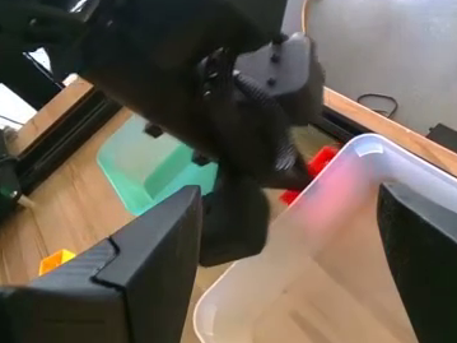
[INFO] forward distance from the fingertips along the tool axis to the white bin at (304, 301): 16 cm.
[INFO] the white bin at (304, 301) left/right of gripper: Right.
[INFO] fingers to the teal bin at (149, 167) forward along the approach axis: 34 cm.
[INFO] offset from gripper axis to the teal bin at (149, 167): 13 cm to the left, 16 cm down.
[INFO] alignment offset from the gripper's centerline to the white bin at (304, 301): 3 cm to the right, 18 cm down.
